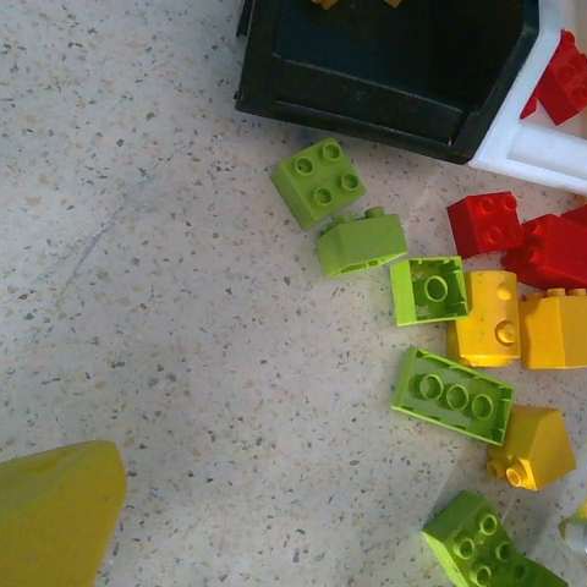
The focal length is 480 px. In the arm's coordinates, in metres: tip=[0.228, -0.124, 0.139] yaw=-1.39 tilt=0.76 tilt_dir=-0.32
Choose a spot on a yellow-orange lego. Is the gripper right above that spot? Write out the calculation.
Yellow-orange lego: at (484, 339)
Spot straight below the gripper: (235, 418)
Error right in the image ~ 0.116 m
Error up in the image ~ 0.037 m
Image right, in the arm's axes = (cos(yaw), sin(yaw)) = (cos(-1.39), sin(-1.39)) = (0.180, -0.984)
Image up, in the arm's axes = (-sin(yaw), cos(yaw)) = (0.984, 0.180)
Move = error right * image right + error up * image up = 0.116 * (0.180, -0.984) + 0.037 * (0.984, 0.180) = (0.057, -0.107) m
Goal = tip + move = (0.228, -0.124) + (0.057, -0.107) = (0.285, -0.231) m
Distance to move = sqrt(0.057**2 + (-0.107)**2) = 0.121 m
Lined up (within 0.02 m)? 0.121 >= 0.02, so no
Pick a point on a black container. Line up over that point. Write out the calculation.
Black container: at (416, 76)
Spot straight below the gripper: (235, 418)
Error right in the image ~ 0.091 m
Error up in the image ~ 0.187 m
Image right, in the arm's axes = (cos(yaw), sin(yaw)) = (cos(-1.39), sin(-1.39)) = (0.180, -0.984)
Image up, in the arm's axes = (-sin(yaw), cos(yaw)) = (0.984, 0.180)
Move = error right * image right + error up * image up = 0.091 * (0.180, -0.984) + 0.187 * (0.984, 0.180) = (0.200, -0.056) m
Goal = tip + move = (0.228, -0.124) + (0.200, -0.056) = (0.428, -0.180) m
Distance to move = sqrt(0.200**2 + (-0.056)**2) = 0.208 m
Lined up to begin with (within 0.02 m)? 0.208 >= 0.02, so no
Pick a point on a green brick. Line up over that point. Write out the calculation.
Green brick: at (318, 182)
Spot straight below the gripper: (235, 418)
Error right in the image ~ 0.029 m
Error up in the image ~ 0.108 m
Image right, in the arm's axes = (cos(yaw), sin(yaw)) = (cos(-1.39), sin(-1.39)) = (0.180, -0.984)
Image up, in the arm's axes = (-sin(yaw), cos(yaw)) = (0.984, 0.180)
Move = error right * image right + error up * image up = 0.029 * (0.180, -0.984) + 0.108 * (0.984, 0.180) = (0.111, -0.009) m
Goal = tip + move = (0.228, -0.124) + (0.111, -0.009) = (0.339, -0.133) m
Distance to move = sqrt(0.111**2 + (-0.009)**2) = 0.111 m
Lined up to begin with (within 0.02 m)? 0.111 >= 0.02, so no
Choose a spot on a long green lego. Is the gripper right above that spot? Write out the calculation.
Long green lego: at (367, 241)
Spot straight below the gripper: (235, 418)
Error right in the image ~ 0.049 m
Error up in the image ~ 0.078 m
Image right, in the arm's axes = (cos(yaw), sin(yaw)) = (cos(-1.39), sin(-1.39)) = (0.180, -0.984)
Image up, in the arm's axes = (-sin(yaw), cos(yaw)) = (0.984, 0.180)
Move = error right * image right + error up * image up = 0.049 * (0.180, -0.984) + 0.078 * (0.984, 0.180) = (0.086, -0.034) m
Goal = tip + move = (0.228, -0.124) + (0.086, -0.034) = (0.314, -0.158) m
Distance to move = sqrt(0.086**2 + (-0.034)**2) = 0.092 m
Lined up (within 0.02 m)? 0.092 >= 0.02, so no
